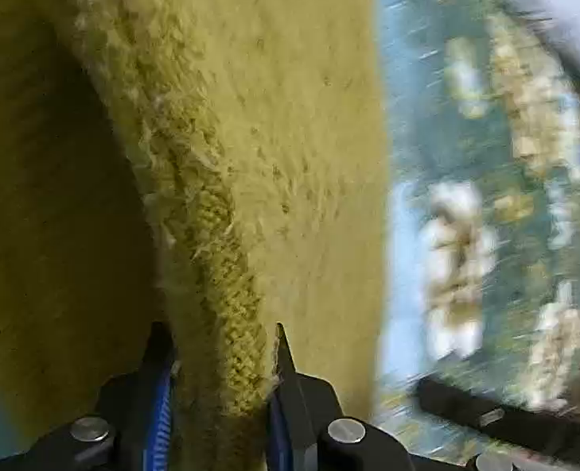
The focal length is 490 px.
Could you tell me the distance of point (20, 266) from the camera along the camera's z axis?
156 mm

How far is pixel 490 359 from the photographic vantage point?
50.5 centimetres

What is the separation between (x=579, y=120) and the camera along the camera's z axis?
2.766 feet

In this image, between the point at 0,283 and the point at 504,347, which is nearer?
the point at 0,283

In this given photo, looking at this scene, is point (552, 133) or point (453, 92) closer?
point (453, 92)

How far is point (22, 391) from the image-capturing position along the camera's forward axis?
16.7 cm

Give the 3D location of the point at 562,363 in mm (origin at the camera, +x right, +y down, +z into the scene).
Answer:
(493, 229, 760)

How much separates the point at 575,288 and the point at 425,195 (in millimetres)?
595

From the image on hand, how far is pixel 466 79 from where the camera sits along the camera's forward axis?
46.0 cm

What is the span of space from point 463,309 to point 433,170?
141 millimetres

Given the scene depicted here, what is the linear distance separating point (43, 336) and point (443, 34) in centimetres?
42.9

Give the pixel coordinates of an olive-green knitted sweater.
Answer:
[251, 94]

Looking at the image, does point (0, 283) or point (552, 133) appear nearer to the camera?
point (0, 283)

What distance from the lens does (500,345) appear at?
525 millimetres

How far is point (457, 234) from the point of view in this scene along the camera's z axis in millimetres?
437

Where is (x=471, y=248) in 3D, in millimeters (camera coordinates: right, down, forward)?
(178, 14, 458)

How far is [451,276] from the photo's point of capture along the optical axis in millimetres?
431

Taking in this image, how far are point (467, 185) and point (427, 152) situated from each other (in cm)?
8.0
